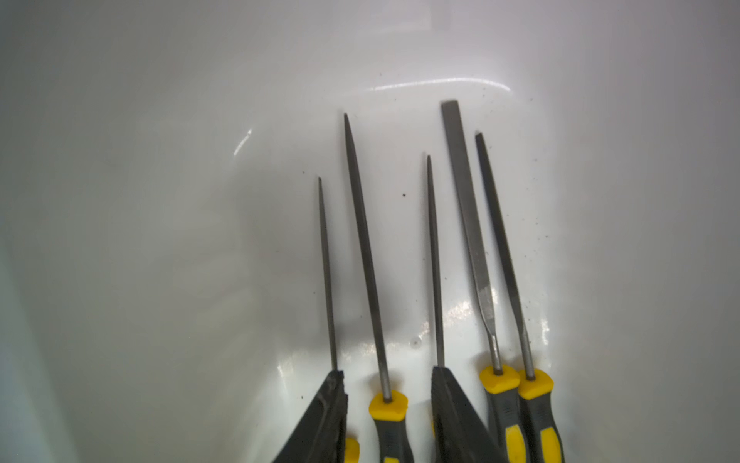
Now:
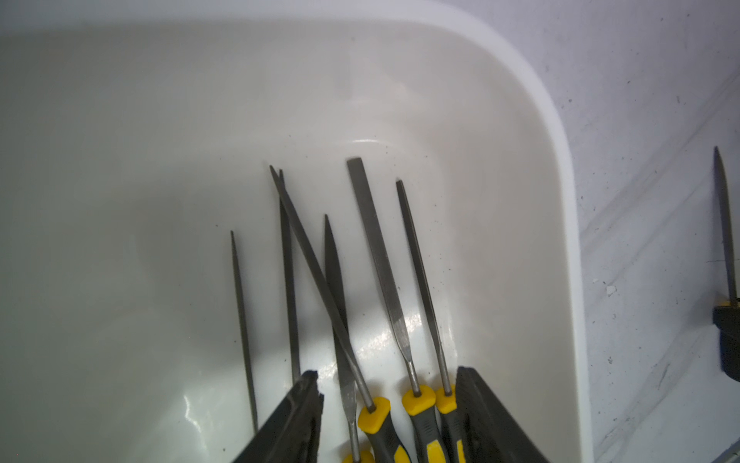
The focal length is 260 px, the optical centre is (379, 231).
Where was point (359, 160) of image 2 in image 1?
[454, 103]
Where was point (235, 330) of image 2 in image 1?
[316, 280]
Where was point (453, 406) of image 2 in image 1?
[539, 392]
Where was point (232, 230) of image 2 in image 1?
[319, 176]
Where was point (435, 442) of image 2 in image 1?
[515, 427]
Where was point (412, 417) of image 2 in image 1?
[491, 395]
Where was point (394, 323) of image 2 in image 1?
[480, 291]
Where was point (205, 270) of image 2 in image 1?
[290, 216]
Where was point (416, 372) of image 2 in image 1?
[499, 348]
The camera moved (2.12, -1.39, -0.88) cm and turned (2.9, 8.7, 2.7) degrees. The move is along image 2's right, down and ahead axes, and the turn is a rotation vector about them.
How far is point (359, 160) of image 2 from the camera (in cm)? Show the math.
In image 1: (454, 103)
Lens distortion: small, but non-square pixels can throw off triangulation
Depth by eye: about 12.3 cm
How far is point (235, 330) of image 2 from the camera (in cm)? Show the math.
In image 1: (316, 280)
Lens distortion: small
With the camera's turn undone = (316, 280) rotated by (-2.9, -8.7, -2.7) degrees = (274, 301)
Disparity in x = 274 - 235 = 39 px
Pixels from centre = 274 - 379 = -105 px
Depth = (focal length * move right - pixels from centre * move ahead) / disparity = (260 * 2.12 - (-105) * (-0.88)) / 39 = (551.2 - 92.4) / 39 = 458.8 / 39 = 11.8 cm
